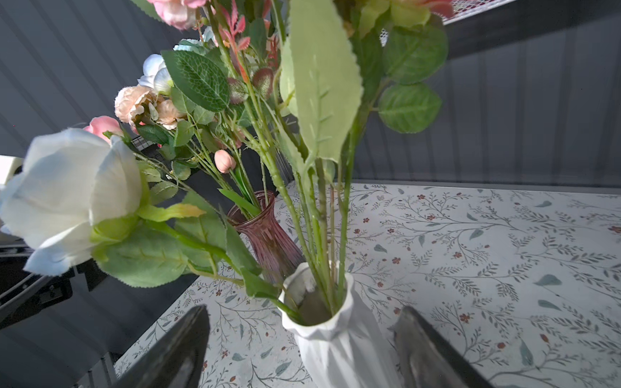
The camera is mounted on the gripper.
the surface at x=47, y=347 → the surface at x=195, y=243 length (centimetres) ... 68.1
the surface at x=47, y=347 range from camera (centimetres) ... 52.5
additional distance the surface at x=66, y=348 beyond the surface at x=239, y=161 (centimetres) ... 10.1
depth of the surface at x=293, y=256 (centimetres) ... 47.9
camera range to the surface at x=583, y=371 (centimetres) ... 29.4
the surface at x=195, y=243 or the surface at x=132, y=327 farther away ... surface at x=132, y=327
